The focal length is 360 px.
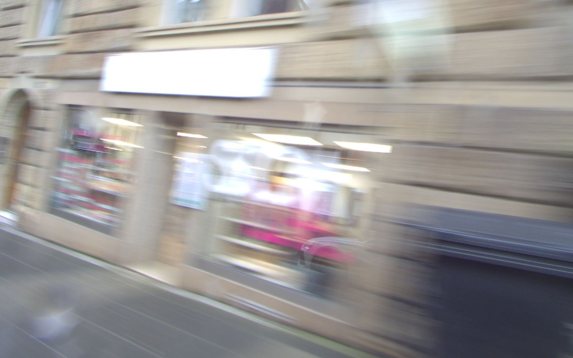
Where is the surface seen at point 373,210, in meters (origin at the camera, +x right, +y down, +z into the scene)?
(0.86, 0.30, 3.65)

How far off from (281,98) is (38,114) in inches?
213

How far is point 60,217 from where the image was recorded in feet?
20.5

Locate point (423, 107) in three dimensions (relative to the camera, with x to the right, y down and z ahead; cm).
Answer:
(131, -66, 357)

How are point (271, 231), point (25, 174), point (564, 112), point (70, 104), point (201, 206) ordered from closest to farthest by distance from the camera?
point (564, 112)
point (271, 231)
point (201, 206)
point (70, 104)
point (25, 174)

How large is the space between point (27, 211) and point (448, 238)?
7.50 m

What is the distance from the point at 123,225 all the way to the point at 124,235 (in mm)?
149

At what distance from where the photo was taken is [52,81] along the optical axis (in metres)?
6.97

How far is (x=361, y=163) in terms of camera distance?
312 inches

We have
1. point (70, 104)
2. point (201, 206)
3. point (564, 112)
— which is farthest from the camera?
point (70, 104)

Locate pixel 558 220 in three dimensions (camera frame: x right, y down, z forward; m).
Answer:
(2.47, 0.37, 3.41)

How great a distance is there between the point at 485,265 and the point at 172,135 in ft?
15.8

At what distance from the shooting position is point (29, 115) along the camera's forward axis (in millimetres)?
8012

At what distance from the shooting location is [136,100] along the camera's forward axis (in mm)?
5566

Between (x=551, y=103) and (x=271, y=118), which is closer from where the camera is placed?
(x=551, y=103)

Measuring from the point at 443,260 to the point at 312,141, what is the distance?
3.28m

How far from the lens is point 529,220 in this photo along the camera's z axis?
307 cm

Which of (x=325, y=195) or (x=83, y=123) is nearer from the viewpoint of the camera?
(x=325, y=195)

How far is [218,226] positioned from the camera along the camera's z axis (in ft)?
16.9

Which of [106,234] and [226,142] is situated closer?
[226,142]

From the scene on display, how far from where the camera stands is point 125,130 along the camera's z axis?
8.87 m

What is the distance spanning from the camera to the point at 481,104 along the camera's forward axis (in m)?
3.37

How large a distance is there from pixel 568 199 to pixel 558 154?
2.55ft
